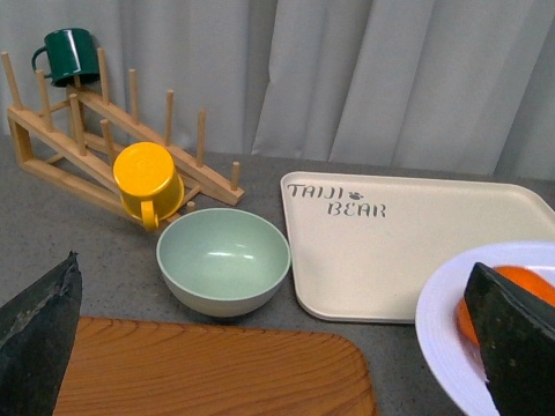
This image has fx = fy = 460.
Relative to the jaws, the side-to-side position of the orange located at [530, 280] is 260mm right.
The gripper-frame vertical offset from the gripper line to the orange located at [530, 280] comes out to 205mm down.
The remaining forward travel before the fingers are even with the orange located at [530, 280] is 234mm.
